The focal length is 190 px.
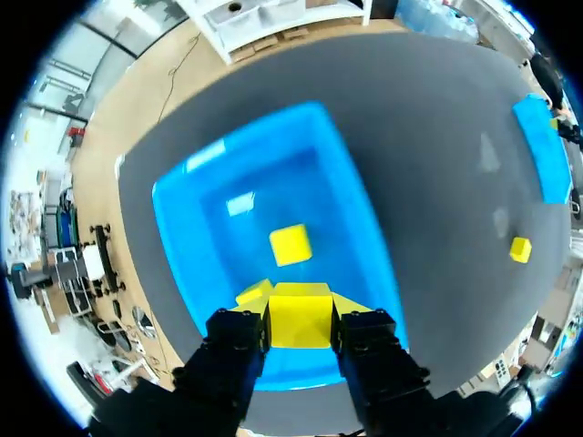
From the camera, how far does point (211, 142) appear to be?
207mm

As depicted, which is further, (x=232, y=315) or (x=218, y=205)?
(x=218, y=205)

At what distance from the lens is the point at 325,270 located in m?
0.195

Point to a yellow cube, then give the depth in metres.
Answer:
[300,320], 0.091 metres

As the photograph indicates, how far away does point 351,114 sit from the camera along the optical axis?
0.189 metres

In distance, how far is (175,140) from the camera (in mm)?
214

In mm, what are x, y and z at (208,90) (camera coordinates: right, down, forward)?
(-135, -193, 207)

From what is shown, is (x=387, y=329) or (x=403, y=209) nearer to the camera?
(x=387, y=329)

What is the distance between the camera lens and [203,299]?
15.8cm

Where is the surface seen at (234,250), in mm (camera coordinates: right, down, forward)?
(-74, 32, 205)

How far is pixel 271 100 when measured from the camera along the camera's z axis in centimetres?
19.8

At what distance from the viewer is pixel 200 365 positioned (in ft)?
0.160

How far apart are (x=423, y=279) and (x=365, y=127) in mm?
187

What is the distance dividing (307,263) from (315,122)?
136mm

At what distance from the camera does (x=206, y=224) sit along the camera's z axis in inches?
8.12

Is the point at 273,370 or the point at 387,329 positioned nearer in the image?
the point at 387,329

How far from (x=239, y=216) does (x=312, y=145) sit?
0.360ft

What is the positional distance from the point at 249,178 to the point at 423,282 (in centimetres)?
23.2
